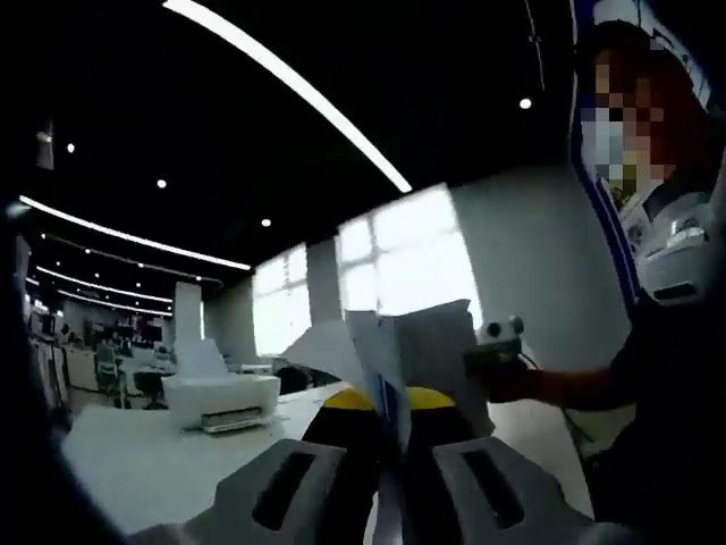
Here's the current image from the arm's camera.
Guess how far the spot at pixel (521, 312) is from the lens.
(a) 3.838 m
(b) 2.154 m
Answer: (b) 2.154 m
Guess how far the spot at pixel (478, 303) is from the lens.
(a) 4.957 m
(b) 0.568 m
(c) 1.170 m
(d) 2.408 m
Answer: (d) 2.408 m
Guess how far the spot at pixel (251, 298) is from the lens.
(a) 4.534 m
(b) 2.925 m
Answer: (a) 4.534 m
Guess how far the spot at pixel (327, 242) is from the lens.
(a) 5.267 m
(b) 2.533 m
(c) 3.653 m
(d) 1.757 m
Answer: (c) 3.653 m
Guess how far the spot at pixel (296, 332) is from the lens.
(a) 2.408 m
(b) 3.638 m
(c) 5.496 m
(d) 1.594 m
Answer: (b) 3.638 m
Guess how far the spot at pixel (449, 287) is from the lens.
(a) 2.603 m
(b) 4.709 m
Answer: (a) 2.603 m
